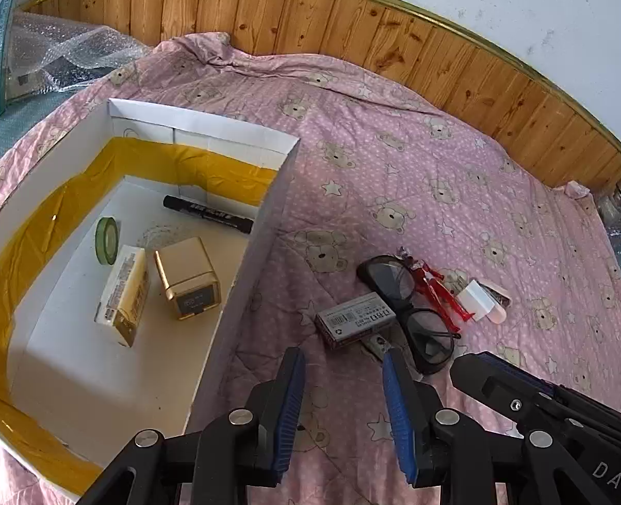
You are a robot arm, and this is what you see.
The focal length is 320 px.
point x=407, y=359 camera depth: 296 mm
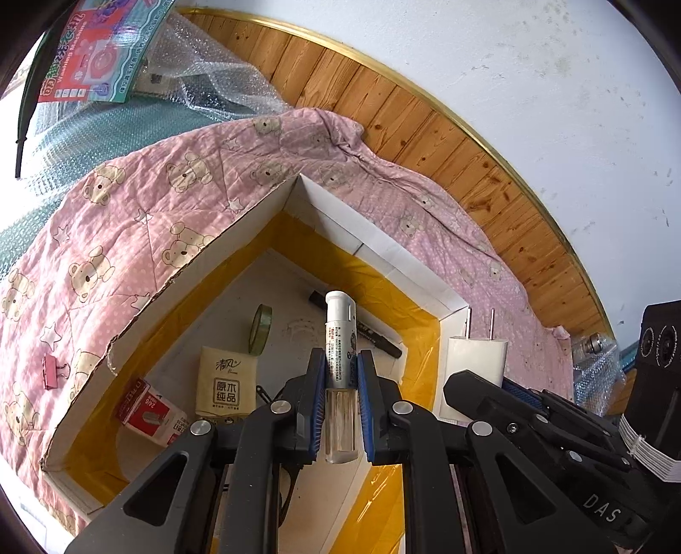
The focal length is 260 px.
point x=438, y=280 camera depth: 252 mm
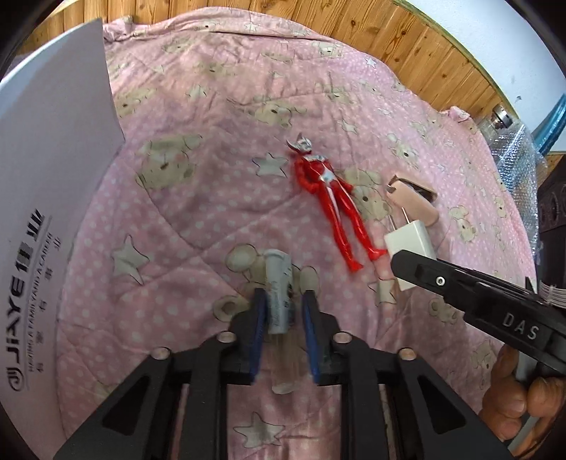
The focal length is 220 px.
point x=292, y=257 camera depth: 139 mm
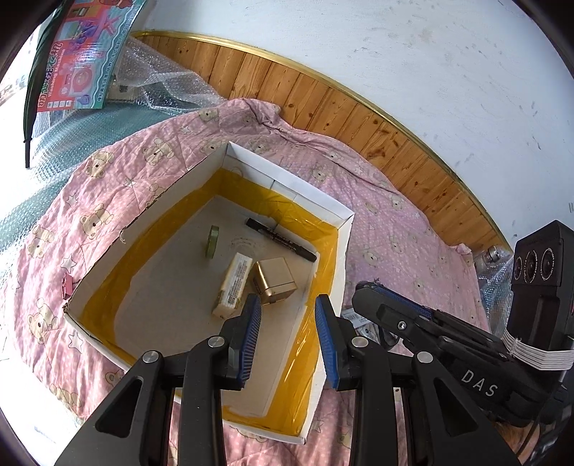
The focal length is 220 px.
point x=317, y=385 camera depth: 166 mm
